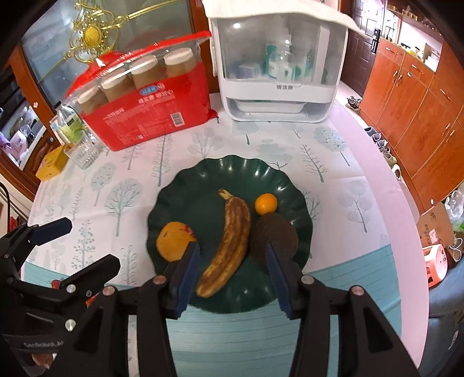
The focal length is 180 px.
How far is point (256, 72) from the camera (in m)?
0.280
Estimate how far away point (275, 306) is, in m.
0.205
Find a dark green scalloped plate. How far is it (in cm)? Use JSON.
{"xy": [203, 179], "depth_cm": 29.1}
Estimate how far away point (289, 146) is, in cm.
33.6
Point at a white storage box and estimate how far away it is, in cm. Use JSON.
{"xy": [278, 63], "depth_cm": 25.3}
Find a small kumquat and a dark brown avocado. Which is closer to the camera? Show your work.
Small kumquat: at (265, 204), depth ≈ 24.4 cm
Dark brown avocado: at (273, 235), depth ≈ 19.9 cm
Compare the depths: 19.9 < 24.4
Closer to the camera: dark brown avocado
